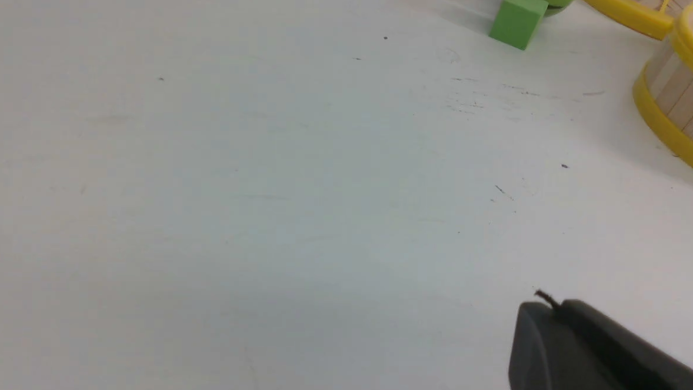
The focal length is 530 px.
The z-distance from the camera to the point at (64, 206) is 26 centimeters.
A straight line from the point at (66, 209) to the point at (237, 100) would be 13 centimeters long.
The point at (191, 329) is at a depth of 22 centimeters.
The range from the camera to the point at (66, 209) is 25 centimeters.
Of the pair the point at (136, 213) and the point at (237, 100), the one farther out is the point at (237, 100).
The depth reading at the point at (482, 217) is 31 centimeters.
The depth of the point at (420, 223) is 29 centimeters.
